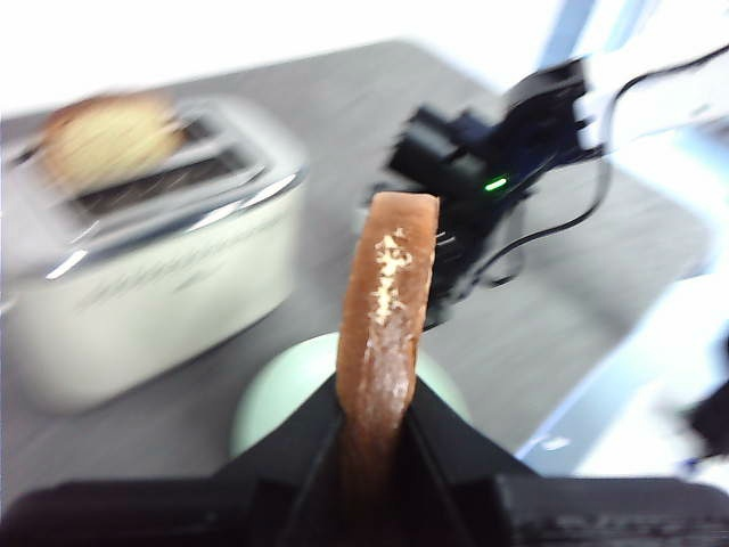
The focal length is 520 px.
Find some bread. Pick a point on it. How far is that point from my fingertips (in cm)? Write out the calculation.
Where the fingertips would meet: pixel (372, 378), depth ≈ 13.3 cm
Bread: pixel (99, 141), depth ≈ 40.9 cm
Ahead = object depth - fingertip depth = 40.9 - 13.3 = 27.6 cm
Right of the fingertips ≈ -21.5 cm
Down from the fingertips ≈ -13.1 cm
Straight-line distance = √(ahead² + right² + down²) = √(27.6² + (-21.5)² + (-13.1)²) = 37.4 cm
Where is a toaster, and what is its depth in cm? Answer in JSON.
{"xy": [132, 274], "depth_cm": 38.2}
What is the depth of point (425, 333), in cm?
59.0
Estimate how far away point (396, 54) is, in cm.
107.9
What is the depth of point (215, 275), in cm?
44.6
